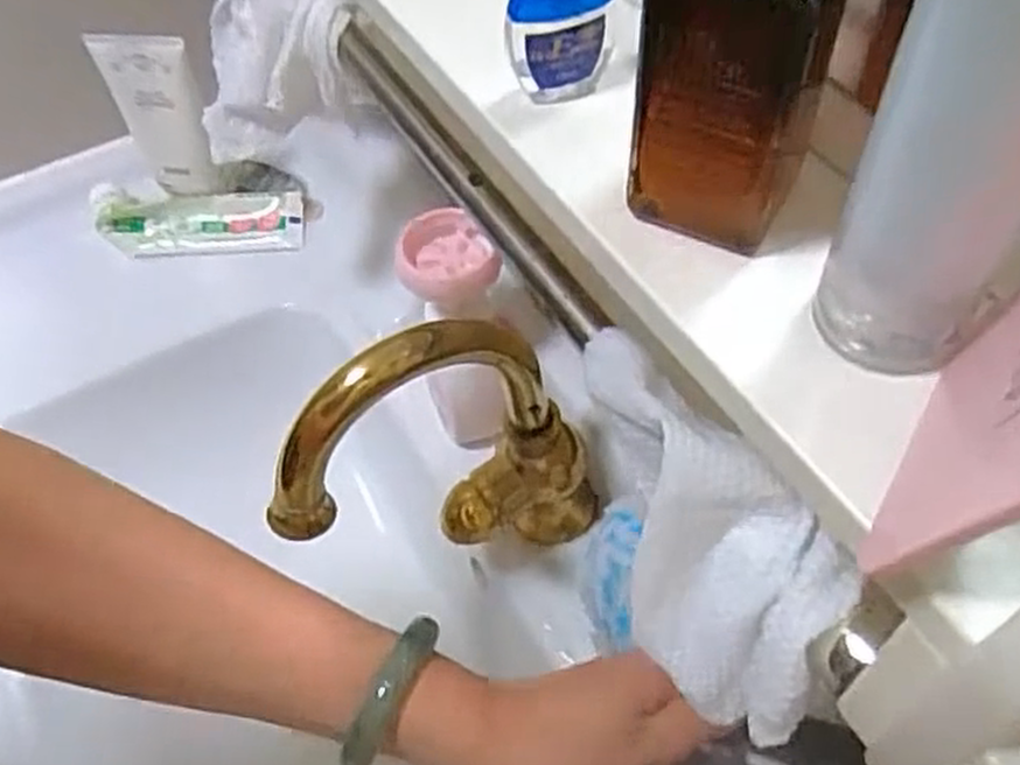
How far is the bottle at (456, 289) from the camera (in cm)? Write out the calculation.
Edges: (430, 210), (493, 440)
True size ≈ 16.1 cm
Size in pixels = √((493 - 430)² + (440 - 210)²) = 238 px
Focal length ≈ 930 px
Distance from the camera = focal length × true size / size in pixels = 930 × 16.1 / 238 = 62.9 cm
